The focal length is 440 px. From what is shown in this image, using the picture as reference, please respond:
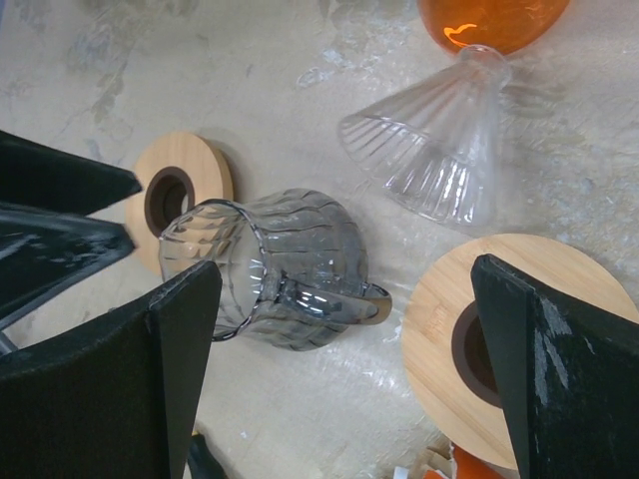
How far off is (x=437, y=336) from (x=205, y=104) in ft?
0.934

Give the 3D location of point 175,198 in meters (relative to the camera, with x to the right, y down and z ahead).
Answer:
(-0.124, -0.035, 0.380)

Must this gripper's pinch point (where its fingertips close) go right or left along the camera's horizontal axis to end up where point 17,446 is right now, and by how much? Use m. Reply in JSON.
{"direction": "left", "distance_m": 0.048}

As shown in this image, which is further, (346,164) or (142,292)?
(142,292)

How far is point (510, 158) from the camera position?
0.246 m

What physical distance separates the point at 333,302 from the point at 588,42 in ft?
0.651

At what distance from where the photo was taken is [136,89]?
1.462ft

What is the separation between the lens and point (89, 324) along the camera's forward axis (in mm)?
92

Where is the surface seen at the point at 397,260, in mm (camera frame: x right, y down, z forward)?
(51, 14, 278)

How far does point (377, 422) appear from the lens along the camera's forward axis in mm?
276

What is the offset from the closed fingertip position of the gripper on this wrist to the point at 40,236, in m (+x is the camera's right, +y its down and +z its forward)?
(-0.114, -0.030, 0.024)

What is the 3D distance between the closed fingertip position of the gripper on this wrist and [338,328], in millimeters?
131

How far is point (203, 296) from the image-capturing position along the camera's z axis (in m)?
0.131

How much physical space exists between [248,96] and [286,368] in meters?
0.220

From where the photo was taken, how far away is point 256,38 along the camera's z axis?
0.363m

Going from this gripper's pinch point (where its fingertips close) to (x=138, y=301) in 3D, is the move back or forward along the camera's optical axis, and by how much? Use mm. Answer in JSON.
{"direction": "back", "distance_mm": 42}

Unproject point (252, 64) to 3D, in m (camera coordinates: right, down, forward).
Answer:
(-0.055, -0.144, 0.362)

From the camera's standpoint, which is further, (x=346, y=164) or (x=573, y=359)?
(x=346, y=164)

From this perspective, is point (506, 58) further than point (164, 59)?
No

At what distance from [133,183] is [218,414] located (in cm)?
20.1

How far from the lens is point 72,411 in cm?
7.1

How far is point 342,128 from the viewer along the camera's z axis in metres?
0.309

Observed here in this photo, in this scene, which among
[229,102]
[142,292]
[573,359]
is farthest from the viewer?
[142,292]

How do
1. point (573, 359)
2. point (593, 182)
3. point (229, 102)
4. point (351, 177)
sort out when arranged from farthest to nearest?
point (229, 102)
point (351, 177)
point (593, 182)
point (573, 359)

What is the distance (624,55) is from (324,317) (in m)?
0.210

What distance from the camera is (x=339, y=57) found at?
1.037ft

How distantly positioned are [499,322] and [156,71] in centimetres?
42.0
